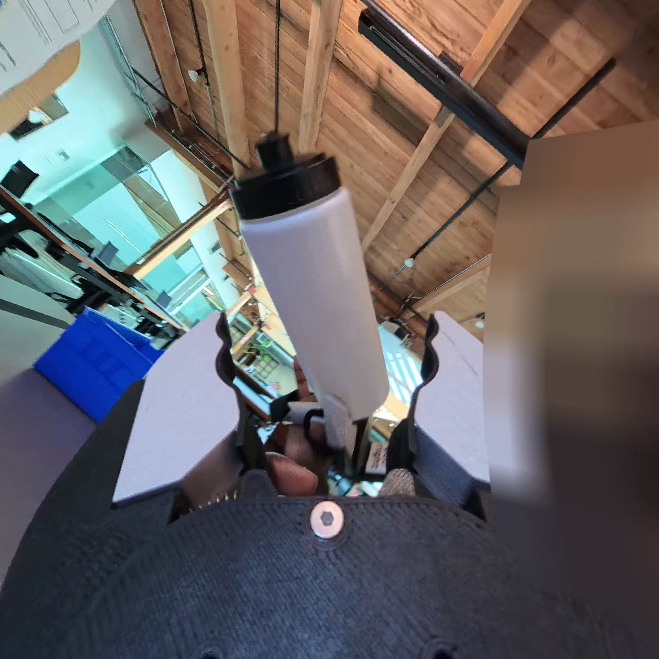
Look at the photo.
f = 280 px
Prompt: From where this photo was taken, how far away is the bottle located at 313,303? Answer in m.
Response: 0.18

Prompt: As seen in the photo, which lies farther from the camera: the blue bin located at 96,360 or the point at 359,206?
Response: point at 359,206

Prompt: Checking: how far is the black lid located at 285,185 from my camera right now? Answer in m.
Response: 0.14

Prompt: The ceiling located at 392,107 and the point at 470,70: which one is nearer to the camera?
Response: point at 470,70

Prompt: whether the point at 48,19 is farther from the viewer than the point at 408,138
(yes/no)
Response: no

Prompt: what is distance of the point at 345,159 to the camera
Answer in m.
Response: 3.32

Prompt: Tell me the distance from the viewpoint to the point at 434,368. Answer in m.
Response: 0.09

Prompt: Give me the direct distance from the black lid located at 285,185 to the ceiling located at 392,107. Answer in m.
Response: 3.14

